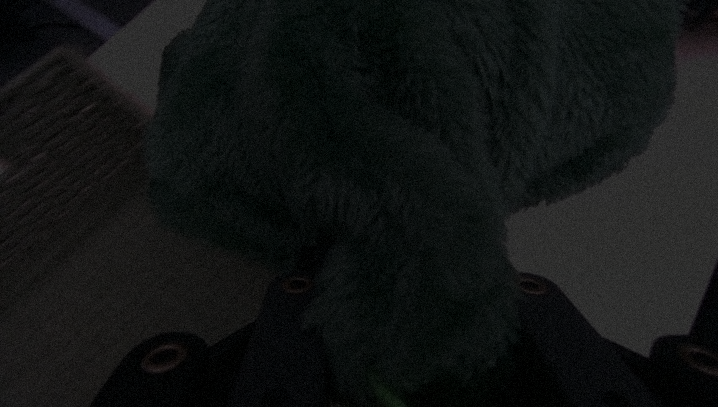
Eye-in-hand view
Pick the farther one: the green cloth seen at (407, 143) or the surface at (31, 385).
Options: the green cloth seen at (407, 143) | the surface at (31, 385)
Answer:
the surface at (31, 385)
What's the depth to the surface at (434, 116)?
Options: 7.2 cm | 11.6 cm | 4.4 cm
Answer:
7.2 cm
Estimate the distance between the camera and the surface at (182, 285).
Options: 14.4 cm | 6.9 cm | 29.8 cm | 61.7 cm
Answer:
29.8 cm
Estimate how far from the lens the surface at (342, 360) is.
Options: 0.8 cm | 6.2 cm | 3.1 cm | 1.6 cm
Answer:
6.2 cm
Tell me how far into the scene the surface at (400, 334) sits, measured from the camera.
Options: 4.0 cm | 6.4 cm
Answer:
6.4 cm
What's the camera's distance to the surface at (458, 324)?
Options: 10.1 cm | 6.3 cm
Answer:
6.3 cm
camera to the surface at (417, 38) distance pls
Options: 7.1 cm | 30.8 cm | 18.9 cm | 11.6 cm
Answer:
7.1 cm
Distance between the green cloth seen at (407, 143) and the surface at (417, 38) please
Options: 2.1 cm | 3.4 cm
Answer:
2.1 cm
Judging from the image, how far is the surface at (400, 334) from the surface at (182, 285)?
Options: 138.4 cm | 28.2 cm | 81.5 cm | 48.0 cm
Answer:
28.2 cm
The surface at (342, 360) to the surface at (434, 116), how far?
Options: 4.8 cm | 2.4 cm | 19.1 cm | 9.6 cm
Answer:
4.8 cm
